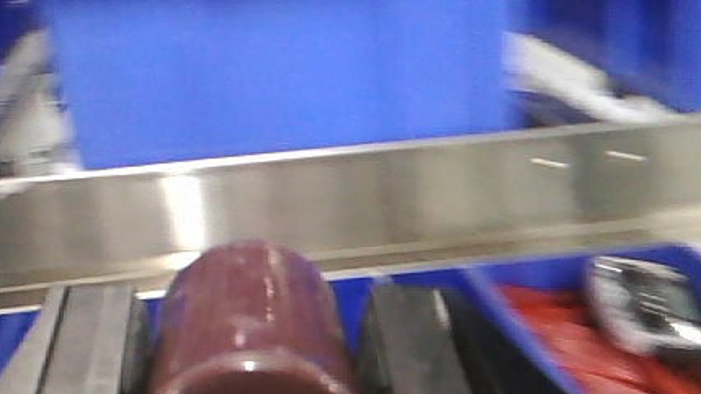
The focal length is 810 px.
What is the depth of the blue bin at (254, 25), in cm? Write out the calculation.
Real span ≈ 33.4 cm
Opposite edges: (52, 45), (519, 1)
Span in pixels = √((519 − 52)² + (45 − 1)²) = 469 px
Distance = focal length × real span ÷ span in pixels = 810 × 33.4 ÷ 469 = 57.7 cm
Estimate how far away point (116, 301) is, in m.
0.106
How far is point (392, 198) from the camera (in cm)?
58.5
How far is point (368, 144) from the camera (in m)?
0.589
